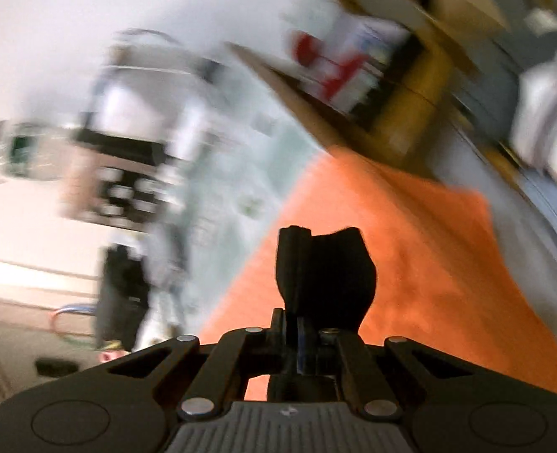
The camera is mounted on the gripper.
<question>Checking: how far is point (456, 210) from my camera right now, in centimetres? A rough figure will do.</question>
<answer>48 centimetres, roughly.</answer>
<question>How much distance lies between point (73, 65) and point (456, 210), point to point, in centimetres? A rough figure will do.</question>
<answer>About 109 centimetres, straight-line.</answer>
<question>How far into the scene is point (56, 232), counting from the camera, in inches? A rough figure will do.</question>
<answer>42 inches from the camera.</answer>
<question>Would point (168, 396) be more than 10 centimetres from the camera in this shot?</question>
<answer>no</answer>
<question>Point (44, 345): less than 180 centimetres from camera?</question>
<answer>no</answer>
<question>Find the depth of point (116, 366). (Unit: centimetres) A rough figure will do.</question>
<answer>Somewhere near 7 centimetres.</answer>
